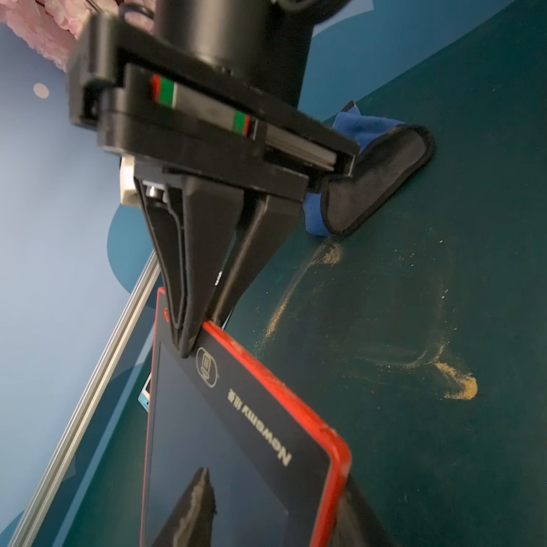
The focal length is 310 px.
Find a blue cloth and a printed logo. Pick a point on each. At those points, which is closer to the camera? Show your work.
Blue cloth: pixel (363, 128), depth ≈ 37.0 cm
Printed logo: pixel (205, 361), depth ≈ 12.9 cm
Comparison: 12.9 < 37.0
Closer to the camera: printed logo
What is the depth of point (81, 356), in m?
0.607
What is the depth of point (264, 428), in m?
0.096
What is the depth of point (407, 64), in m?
0.460
